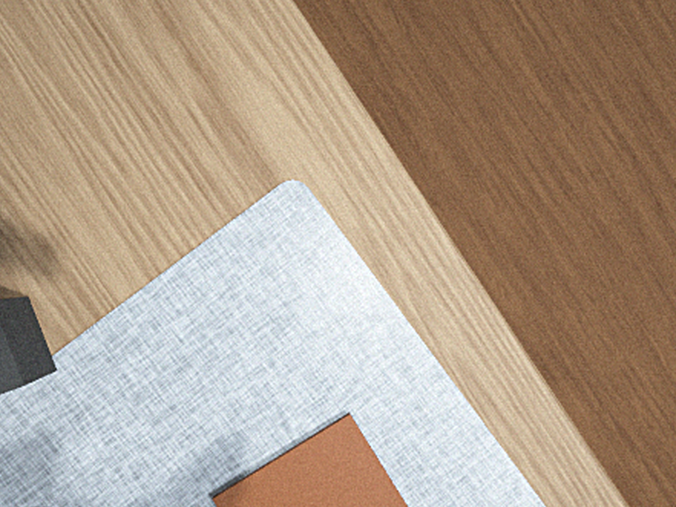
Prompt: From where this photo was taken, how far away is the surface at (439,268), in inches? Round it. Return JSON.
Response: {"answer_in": 15}

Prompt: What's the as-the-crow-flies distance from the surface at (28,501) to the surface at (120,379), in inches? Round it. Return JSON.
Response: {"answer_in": 4}

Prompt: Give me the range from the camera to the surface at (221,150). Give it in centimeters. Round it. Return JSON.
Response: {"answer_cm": 37}

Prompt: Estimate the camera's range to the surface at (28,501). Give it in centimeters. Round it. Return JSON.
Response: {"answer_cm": 36}

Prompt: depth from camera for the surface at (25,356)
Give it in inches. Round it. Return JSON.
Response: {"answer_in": 13}

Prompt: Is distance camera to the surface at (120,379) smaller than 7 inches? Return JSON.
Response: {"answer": false}

